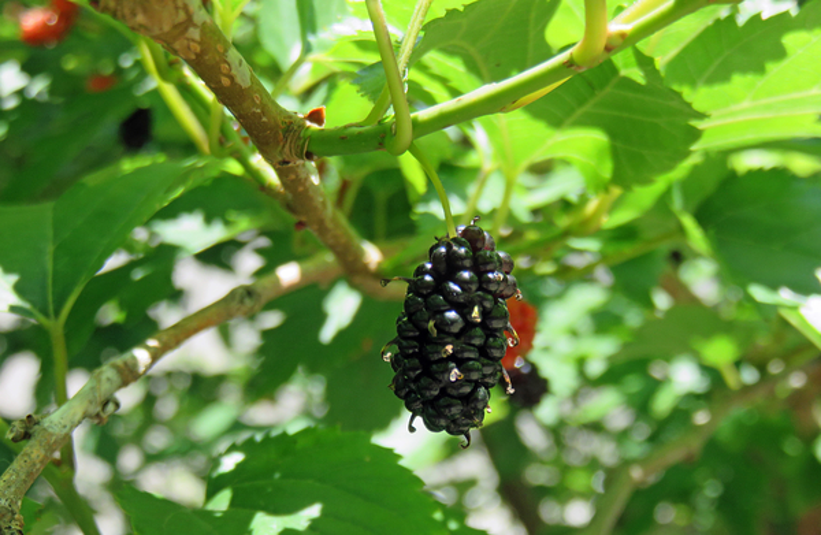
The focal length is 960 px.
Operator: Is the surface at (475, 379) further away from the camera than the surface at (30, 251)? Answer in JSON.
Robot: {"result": false}
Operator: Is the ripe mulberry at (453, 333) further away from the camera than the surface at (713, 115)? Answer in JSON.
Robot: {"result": false}
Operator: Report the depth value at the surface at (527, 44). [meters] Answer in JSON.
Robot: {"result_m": 0.121}
